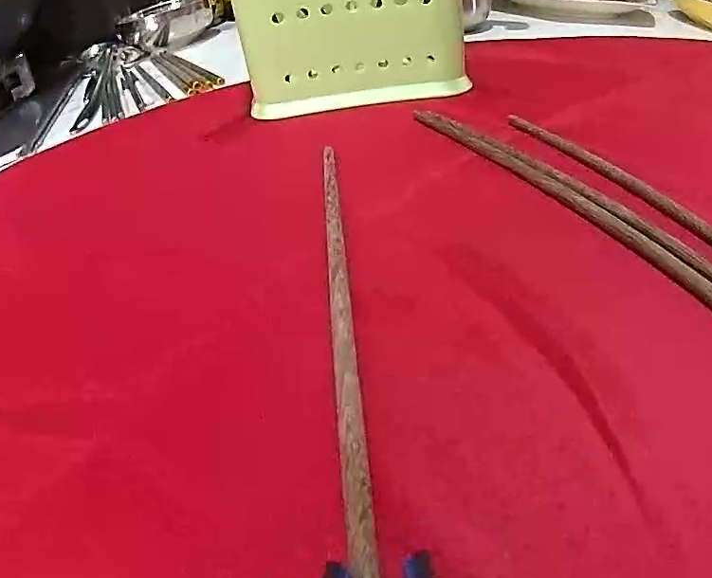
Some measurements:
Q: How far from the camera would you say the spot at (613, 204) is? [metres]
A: The spot at (613, 204) is at a depth of 0.231 metres.
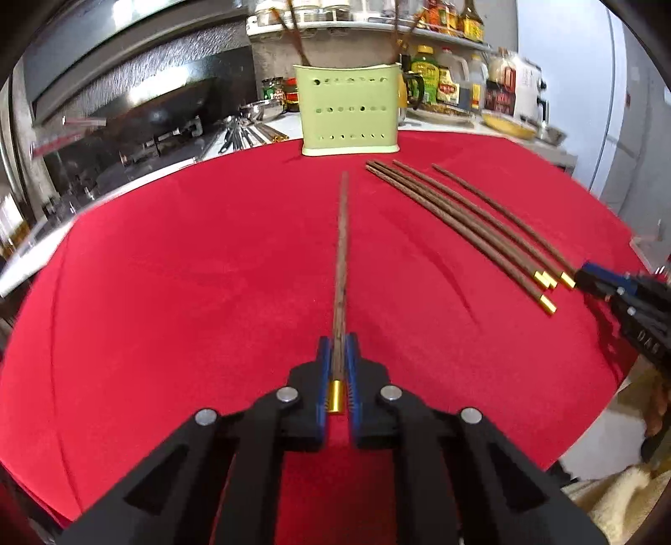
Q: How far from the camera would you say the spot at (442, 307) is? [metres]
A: The spot at (442, 307) is at a depth of 0.146 metres.
